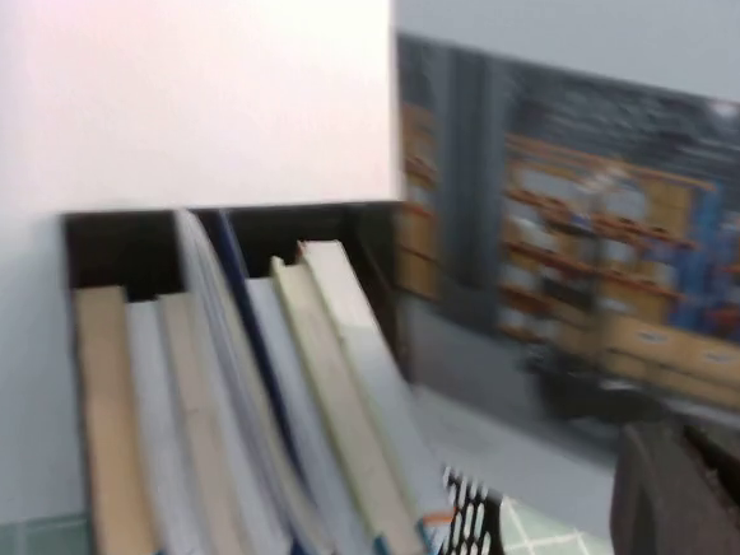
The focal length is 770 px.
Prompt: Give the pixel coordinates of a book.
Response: 372,364

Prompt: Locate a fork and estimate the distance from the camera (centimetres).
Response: No fork in view.

